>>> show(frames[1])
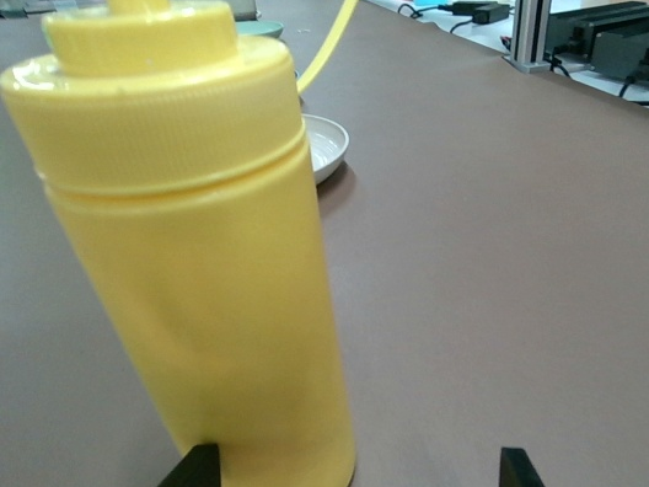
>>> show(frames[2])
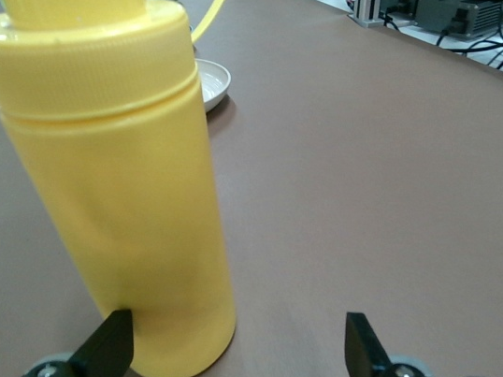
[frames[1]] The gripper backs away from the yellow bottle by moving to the right.
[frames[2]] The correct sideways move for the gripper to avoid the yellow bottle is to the right.
